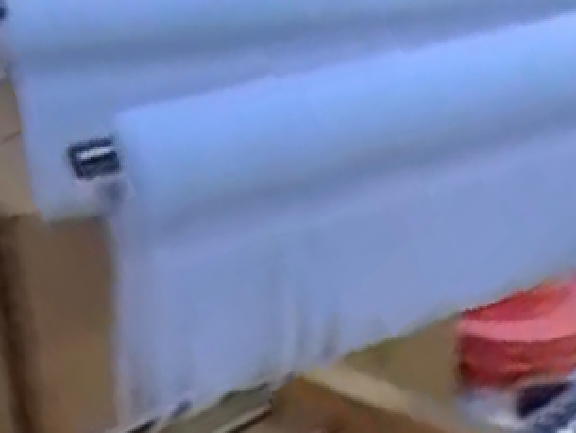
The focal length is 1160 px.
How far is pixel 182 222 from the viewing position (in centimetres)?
21.9

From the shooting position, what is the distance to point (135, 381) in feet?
0.83

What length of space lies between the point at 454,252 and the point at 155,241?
0.08 metres

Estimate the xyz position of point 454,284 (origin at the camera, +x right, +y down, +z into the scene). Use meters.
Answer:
(0.040, 0.016, 0.276)

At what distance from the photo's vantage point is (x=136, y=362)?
0.25 meters

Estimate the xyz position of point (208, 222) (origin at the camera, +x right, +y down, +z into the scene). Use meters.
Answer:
(-0.015, 0.001, 0.223)

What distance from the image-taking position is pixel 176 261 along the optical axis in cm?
22.8

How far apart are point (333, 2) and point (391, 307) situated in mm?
125

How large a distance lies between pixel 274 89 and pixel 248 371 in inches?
3.13

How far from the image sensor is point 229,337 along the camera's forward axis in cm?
25.7

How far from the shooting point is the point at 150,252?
22.2 centimetres

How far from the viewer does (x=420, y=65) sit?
23.5 centimetres

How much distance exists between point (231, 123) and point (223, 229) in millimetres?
28

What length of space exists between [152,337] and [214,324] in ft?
0.05

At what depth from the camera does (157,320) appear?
0.24 m

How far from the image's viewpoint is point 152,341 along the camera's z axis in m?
0.24

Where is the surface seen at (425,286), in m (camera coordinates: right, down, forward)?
(0.033, 0.017, 0.272)

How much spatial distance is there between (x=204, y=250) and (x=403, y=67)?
54 mm
